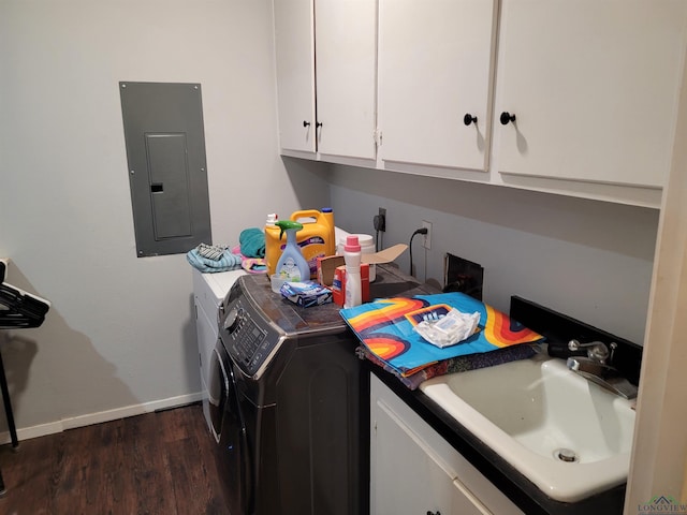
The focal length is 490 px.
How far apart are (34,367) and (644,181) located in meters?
2.76

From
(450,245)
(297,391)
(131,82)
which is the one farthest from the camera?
(131,82)

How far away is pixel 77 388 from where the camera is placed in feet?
8.54

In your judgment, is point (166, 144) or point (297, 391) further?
point (166, 144)

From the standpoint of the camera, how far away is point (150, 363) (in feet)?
8.95

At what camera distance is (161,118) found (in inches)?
97.4

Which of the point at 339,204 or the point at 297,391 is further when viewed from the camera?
the point at 339,204

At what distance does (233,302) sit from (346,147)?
0.71 meters

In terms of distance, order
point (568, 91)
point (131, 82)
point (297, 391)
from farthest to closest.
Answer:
1. point (131, 82)
2. point (297, 391)
3. point (568, 91)

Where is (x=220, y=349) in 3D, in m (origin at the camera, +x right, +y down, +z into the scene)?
(-0.44, 0.33, 1.74)

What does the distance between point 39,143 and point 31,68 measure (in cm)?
33

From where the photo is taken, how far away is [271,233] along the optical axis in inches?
72.9

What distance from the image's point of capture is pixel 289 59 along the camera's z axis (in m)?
2.37

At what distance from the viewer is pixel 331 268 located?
5.71ft

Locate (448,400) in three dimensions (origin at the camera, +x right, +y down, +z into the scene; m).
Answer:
(0.23, 0.32, 1.08)

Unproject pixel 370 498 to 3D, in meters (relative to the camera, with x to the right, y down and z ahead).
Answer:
(0.08, 0.74, 1.50)

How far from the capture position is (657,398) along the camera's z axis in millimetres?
549

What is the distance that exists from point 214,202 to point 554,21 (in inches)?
81.7

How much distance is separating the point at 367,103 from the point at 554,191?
824 millimetres

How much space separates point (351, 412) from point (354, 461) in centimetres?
17

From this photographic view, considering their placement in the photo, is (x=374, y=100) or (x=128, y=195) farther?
(x=128, y=195)

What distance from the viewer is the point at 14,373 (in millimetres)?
2469

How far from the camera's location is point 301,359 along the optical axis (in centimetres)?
141
